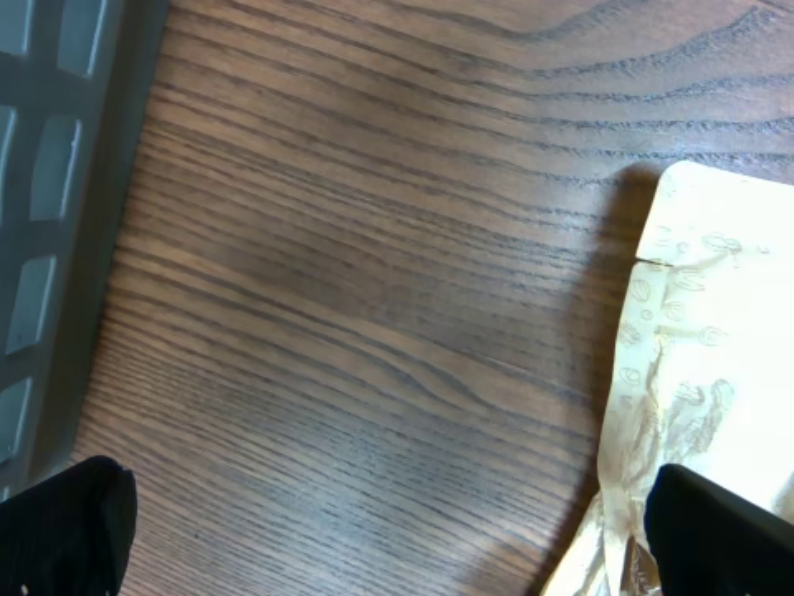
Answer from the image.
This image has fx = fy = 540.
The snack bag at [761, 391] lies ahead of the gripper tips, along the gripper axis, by 1.2 in.
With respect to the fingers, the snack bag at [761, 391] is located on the right.
